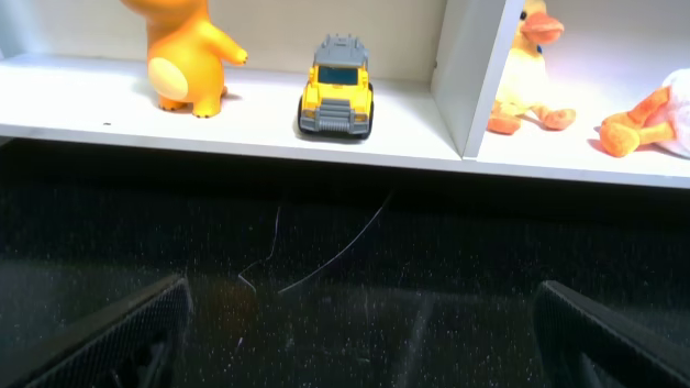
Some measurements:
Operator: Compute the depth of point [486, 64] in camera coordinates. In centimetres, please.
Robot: 25.8 cm
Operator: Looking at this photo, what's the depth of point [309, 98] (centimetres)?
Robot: 28.1 cm
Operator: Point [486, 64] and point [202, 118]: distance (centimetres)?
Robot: 24.5 cm
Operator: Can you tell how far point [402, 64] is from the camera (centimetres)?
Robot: 43.8 cm
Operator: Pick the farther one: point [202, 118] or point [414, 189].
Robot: Point [414, 189]
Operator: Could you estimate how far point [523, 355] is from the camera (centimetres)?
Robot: 25.3 cm
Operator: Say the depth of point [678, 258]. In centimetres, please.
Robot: 35.2 cm
